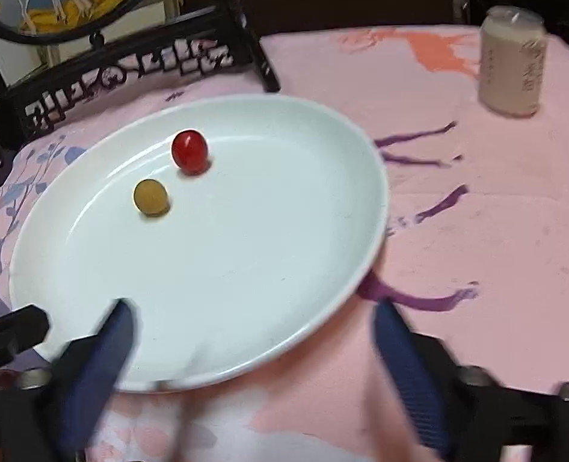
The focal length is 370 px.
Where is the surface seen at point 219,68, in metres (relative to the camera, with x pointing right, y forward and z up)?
(-0.081, 0.430, 0.205)

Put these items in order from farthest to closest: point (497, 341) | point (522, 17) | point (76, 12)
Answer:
point (76, 12), point (522, 17), point (497, 341)

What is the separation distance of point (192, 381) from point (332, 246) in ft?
0.359

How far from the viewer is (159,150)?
1.001ft

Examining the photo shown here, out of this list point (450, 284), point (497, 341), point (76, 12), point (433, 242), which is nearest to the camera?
point (497, 341)

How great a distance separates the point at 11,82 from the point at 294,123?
1380 millimetres

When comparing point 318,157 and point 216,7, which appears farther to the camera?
point 216,7

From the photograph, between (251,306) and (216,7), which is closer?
(251,306)

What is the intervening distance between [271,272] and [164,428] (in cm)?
10.3

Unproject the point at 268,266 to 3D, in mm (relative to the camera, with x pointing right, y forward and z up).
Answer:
(-9, 212, -20)

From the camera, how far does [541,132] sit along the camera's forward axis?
257 mm

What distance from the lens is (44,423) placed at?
0.060 m

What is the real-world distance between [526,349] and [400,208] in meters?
0.119

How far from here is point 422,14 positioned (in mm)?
865

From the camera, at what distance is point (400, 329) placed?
100 millimetres

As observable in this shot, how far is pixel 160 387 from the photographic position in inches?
5.38

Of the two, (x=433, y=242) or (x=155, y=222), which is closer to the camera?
(x=433, y=242)

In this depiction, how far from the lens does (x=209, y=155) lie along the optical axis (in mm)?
294

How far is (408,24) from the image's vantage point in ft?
2.944

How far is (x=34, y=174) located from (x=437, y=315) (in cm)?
43.0

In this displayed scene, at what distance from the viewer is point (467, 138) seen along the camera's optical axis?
26.8 cm

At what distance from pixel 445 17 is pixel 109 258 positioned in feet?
3.455

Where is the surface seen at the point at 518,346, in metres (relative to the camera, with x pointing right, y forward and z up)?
(0.116, 0.151, -0.059)
